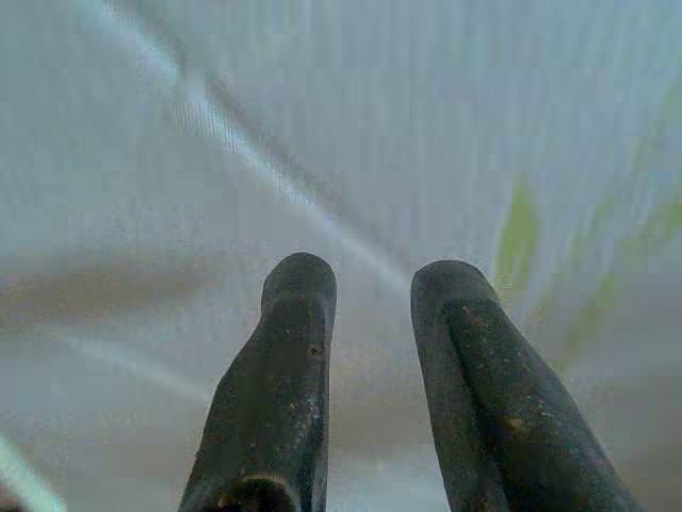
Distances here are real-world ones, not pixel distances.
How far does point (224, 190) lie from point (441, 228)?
6.9cm

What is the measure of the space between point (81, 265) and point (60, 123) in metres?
0.049

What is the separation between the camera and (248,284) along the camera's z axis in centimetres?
14.9

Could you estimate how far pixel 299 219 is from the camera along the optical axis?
0.134 m

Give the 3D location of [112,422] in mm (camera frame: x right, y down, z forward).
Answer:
(-109, 78, 201)

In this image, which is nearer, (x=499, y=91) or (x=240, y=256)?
(x=499, y=91)

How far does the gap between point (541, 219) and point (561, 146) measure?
2.5cm

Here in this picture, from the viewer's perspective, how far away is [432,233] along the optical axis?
13.9 centimetres

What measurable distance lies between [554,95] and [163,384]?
0.180 metres

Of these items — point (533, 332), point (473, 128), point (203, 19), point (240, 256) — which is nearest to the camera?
point (203, 19)

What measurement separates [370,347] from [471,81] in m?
0.105

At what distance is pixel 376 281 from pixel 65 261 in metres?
0.103

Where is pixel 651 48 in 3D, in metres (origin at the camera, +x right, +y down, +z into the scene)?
(0.077, -0.052, 0.104)

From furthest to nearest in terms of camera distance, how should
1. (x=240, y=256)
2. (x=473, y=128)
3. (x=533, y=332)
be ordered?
(x=533, y=332)
(x=240, y=256)
(x=473, y=128)

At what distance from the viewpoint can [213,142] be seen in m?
0.115

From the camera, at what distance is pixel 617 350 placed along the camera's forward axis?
18.3 cm

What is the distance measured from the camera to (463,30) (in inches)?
3.96

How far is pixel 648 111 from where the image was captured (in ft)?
0.375

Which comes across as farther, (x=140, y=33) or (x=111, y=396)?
(x=111, y=396)

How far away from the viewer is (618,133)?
119 mm

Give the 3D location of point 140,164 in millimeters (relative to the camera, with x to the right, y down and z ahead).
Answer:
(-56, -26, 118)

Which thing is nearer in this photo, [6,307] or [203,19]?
[203,19]

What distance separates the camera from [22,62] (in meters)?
0.100
